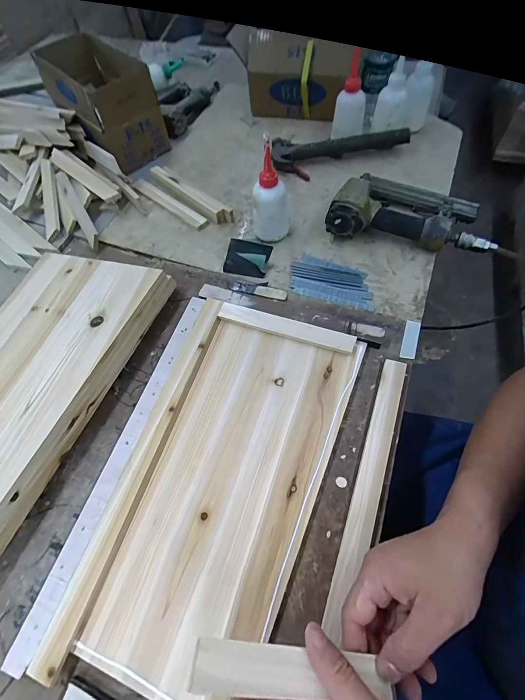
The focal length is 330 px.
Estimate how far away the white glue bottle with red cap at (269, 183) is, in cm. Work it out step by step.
Edge pixels: (267, 137), (267, 242)
Physical span ≈ 17.2 cm
Span in the image = 242 - 137 = 105 px
Distance from the camera = focal length × physical span / span in the image = 330 × 17.2 / 105 = 54.1 cm
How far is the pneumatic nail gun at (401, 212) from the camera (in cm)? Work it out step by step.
Edge pixels: (324, 219), (497, 245)
Physical span ≈ 30.1 cm
Span in the image = √((497 - 324)² + (245 - 219)²) = 175 px
Distance from the camera = focal length × physical span / span in the image = 330 × 30.1 / 175 = 56.8 cm
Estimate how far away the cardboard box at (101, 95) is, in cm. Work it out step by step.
Edge pixels: (55, 40), (166, 152)
Physical span ≈ 34.7 cm
Span in the image = √((166 - 55)² + (152 - 40)²) = 158 px
Distance from the camera = focal length × physical span / span in the image = 330 × 34.7 / 158 = 72.5 cm
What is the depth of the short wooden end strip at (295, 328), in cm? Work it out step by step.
Edge pixels: (220, 309), (354, 346)
Physical span ≈ 20.3 cm
Span in the image = √((354 - 220)² + (346 - 309)²) = 139 px
Distance from the camera = focal length × physical span / span in the image = 330 × 20.3 / 139 = 48.2 cm
